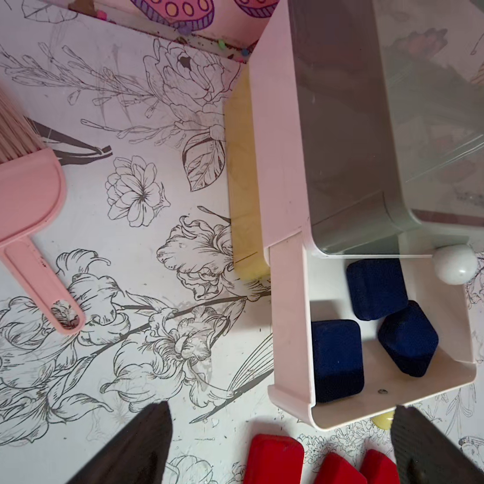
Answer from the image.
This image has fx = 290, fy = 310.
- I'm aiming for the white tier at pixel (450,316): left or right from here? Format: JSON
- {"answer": "right"}
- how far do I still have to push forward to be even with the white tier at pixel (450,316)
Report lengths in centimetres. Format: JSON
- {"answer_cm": 17.3}
